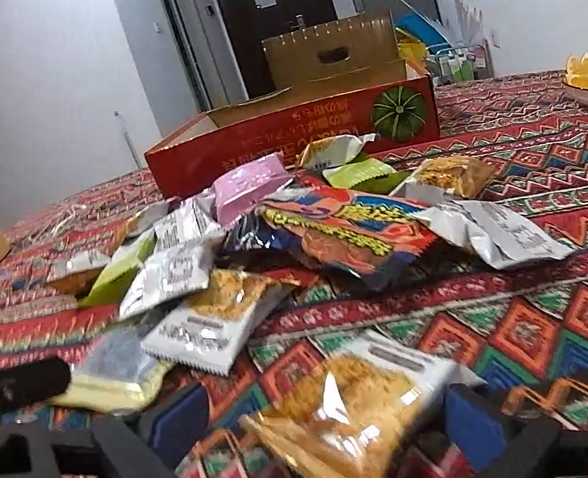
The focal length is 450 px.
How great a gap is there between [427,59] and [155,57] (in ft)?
6.442

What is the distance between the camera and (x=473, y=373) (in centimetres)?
15.8

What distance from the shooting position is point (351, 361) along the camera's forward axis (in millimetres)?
174

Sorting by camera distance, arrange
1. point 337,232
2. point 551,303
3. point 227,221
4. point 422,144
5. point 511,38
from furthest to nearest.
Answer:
point 511,38
point 422,144
point 227,221
point 337,232
point 551,303

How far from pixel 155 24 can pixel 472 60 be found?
7.881 ft

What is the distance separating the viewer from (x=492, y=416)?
97 mm

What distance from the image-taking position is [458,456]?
136 millimetres

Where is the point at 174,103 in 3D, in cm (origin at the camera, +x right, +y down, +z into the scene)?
(-91.4, -103.5, 322.8)

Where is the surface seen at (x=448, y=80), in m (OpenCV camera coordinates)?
(0.717, -0.767, 1.955)

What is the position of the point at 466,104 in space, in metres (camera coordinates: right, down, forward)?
(0.230, -0.188, 0.561)

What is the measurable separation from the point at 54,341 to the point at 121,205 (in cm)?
35.4

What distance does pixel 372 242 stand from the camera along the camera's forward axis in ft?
0.759

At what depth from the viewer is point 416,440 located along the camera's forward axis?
0.490ft

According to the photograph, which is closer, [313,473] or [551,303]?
[313,473]

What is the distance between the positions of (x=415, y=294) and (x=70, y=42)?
3.252 m

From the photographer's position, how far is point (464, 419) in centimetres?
10.8

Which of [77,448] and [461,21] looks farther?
[461,21]

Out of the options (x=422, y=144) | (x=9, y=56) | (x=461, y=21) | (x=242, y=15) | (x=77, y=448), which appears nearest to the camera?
(x=77, y=448)

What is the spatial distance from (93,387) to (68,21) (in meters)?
3.212

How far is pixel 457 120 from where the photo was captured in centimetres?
50.1

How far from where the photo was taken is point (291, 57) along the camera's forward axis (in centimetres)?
130.7

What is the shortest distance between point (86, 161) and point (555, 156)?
3.283 metres

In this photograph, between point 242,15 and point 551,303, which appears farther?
point 242,15
